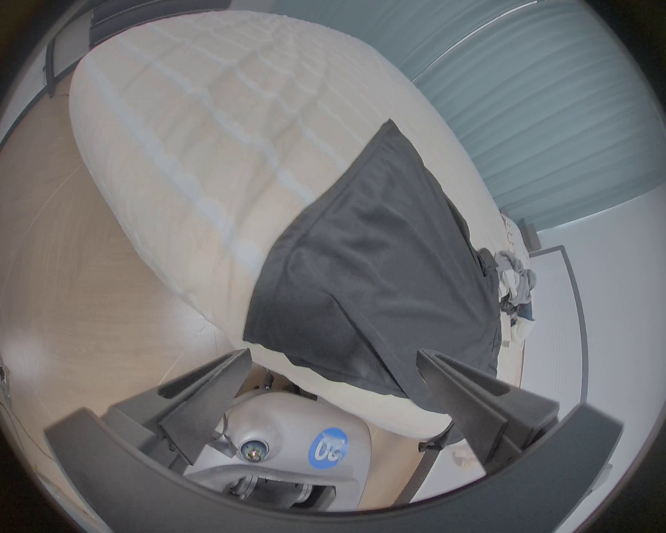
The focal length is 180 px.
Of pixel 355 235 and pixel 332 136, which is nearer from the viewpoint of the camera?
pixel 355 235

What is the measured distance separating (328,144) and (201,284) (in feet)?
0.68

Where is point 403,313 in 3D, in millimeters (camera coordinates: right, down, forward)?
(80, 53, 195)

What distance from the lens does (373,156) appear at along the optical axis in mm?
234

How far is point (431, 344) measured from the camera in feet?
0.71

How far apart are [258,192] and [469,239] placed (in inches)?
17.12

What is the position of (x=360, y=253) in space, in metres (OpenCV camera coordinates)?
(0.027, -0.013, 0.177)

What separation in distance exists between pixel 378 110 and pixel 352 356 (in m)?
0.46

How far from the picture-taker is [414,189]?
0.27m

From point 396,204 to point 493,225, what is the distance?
85.1 cm

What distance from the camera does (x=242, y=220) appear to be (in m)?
0.13

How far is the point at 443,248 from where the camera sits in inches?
11.06

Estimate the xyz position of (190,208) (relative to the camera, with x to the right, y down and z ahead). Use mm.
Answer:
(-108, -45, 113)

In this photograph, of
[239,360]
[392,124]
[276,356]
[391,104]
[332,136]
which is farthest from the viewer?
[391,104]

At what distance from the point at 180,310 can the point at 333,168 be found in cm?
51.4

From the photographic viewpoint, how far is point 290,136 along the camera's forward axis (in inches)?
6.67

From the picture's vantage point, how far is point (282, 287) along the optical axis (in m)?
0.13

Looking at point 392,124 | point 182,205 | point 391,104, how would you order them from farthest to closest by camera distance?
point 391,104 → point 392,124 → point 182,205

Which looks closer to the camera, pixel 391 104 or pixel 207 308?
pixel 207 308

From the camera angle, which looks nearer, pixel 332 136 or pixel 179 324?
pixel 332 136

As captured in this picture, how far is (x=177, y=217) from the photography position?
4.25 inches

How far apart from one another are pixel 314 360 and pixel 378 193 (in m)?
0.20

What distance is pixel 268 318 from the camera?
0.13 meters
